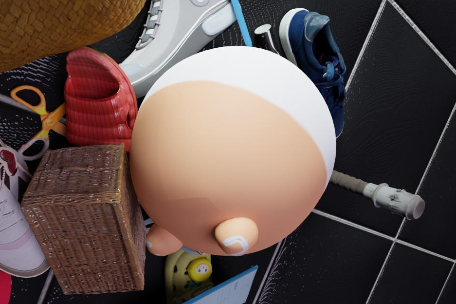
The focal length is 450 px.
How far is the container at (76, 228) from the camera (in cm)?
59.8
